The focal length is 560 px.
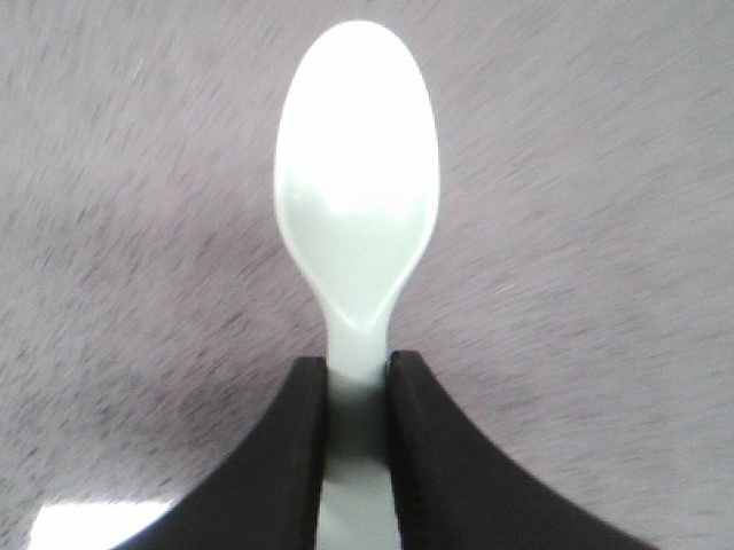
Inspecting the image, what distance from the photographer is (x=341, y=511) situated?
11.0 centimetres

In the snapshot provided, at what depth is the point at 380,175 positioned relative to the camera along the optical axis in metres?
0.133

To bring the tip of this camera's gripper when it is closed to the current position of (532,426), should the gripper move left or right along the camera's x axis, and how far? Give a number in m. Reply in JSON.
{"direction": "right", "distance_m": 0.085}

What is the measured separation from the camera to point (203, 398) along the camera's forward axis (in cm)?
24.5

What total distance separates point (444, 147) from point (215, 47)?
0.127 m

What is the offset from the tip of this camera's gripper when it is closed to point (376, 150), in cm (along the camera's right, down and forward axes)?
(0.5, -5.4, 1.5)

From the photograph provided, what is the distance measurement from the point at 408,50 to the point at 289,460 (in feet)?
0.892

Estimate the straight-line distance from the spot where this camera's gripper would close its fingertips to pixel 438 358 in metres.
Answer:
0.157

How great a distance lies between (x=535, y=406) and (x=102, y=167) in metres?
0.232

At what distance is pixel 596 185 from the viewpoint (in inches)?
12.18

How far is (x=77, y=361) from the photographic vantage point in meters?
0.239

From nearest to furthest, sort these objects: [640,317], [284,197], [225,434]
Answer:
[284,197] → [225,434] → [640,317]

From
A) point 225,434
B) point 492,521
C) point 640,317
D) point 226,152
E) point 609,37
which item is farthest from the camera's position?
point 609,37

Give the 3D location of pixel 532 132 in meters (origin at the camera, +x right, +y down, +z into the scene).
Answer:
(0.097, -0.065, 0.310)

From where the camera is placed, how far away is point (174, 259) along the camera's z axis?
0.847 feet

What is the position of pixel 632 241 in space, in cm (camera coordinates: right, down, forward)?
(14.9, -0.5, 30.5)

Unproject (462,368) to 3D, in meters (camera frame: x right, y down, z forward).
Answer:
(0.052, 0.056, 0.272)

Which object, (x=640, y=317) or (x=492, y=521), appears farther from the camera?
(x=640, y=317)

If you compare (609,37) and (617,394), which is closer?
(617,394)

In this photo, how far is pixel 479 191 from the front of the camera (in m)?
0.296

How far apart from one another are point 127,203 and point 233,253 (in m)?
0.053

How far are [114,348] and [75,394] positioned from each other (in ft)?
0.075

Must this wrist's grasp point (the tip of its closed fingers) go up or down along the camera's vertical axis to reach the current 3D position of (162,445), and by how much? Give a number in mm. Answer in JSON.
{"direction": "down", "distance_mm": 51}

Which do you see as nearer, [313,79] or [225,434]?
[313,79]

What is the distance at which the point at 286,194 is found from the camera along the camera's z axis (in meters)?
0.130

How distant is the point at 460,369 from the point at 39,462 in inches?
7.21

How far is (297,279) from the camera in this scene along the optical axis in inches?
10.47
